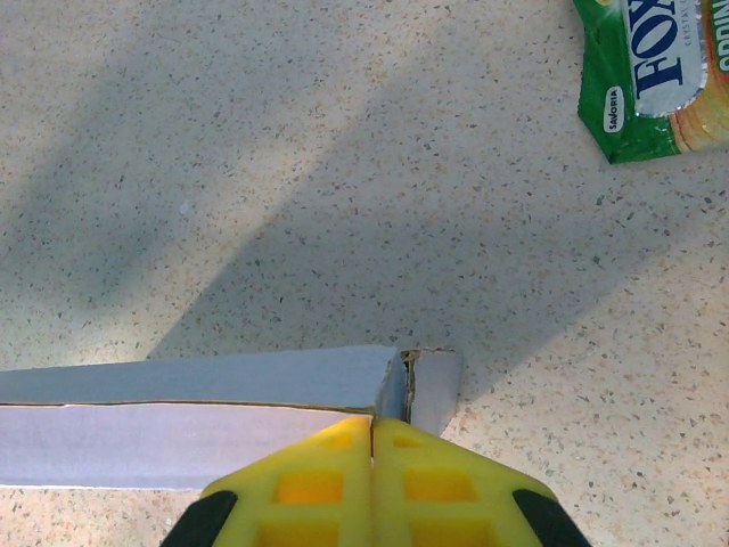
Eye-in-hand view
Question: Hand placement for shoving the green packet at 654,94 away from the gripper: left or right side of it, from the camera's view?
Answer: Left

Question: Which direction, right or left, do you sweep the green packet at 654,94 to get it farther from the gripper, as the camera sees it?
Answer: Right

